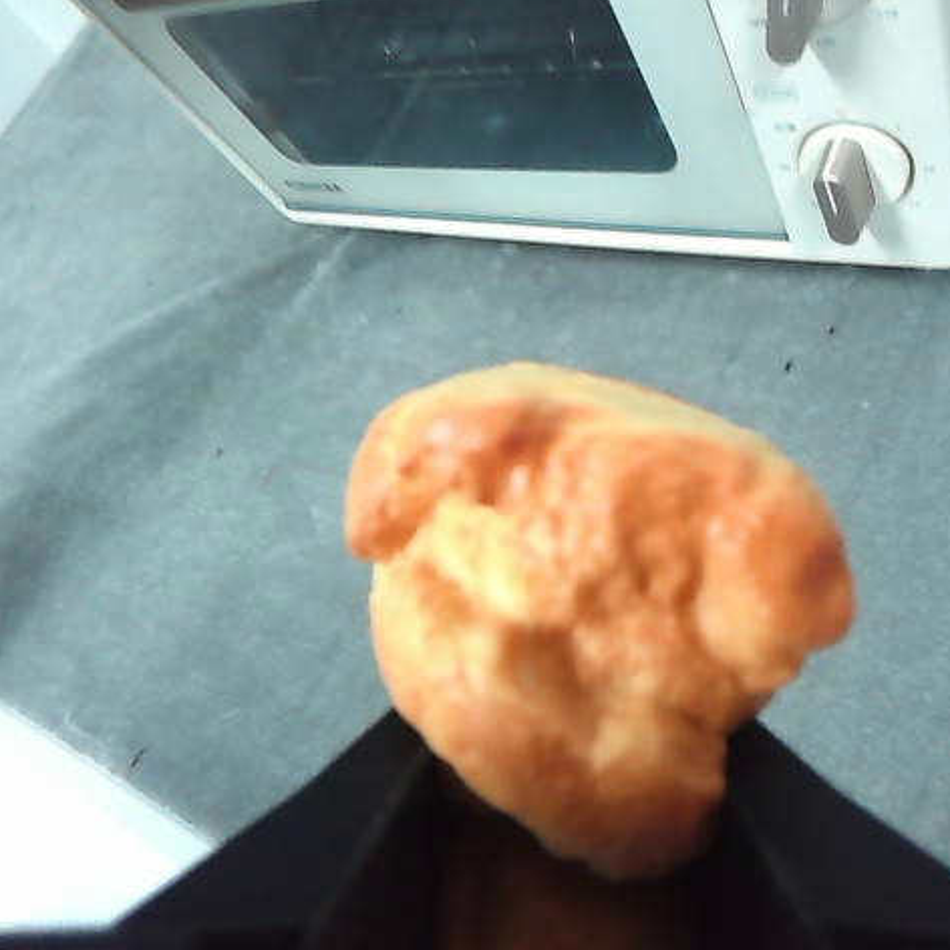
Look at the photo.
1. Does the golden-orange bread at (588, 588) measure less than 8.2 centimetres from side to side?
yep
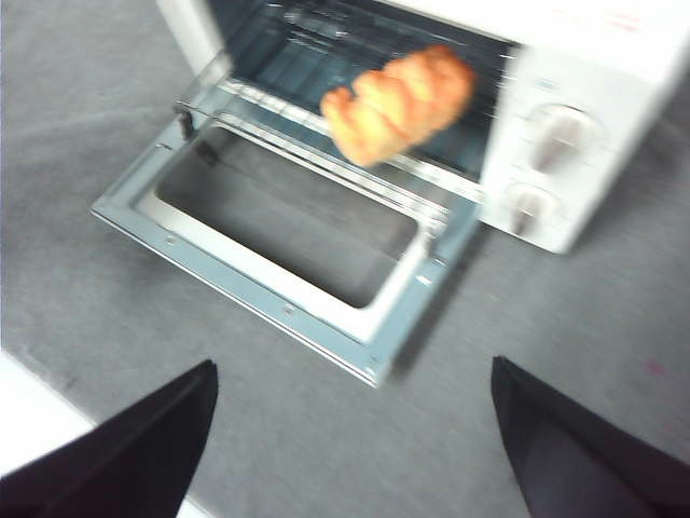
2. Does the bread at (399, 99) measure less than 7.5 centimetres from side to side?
yep
